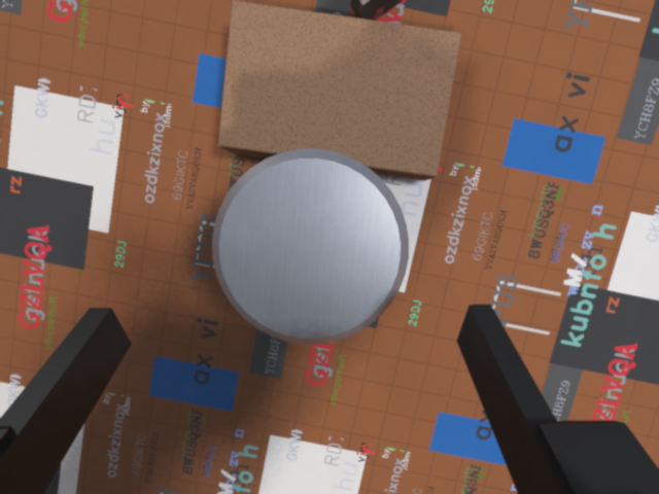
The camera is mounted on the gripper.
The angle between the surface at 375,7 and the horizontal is 90 deg.
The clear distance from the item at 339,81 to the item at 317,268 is 0.7cm.
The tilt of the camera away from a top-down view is 6 deg.
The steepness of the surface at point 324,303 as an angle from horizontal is 0 deg.
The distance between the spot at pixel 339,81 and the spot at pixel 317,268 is 12.7cm.
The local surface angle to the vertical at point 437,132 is 89 deg.
